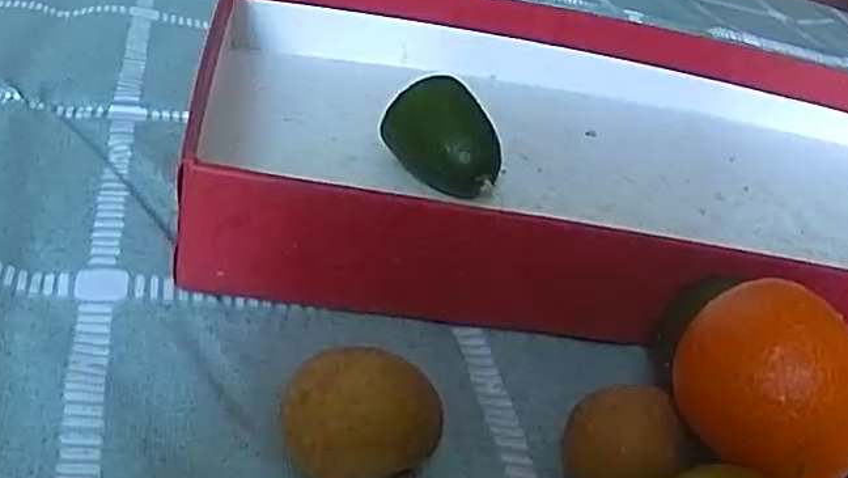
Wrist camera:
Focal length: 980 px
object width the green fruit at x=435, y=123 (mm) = 38
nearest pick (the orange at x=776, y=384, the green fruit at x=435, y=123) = orange
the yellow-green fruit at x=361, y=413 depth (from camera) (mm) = 176
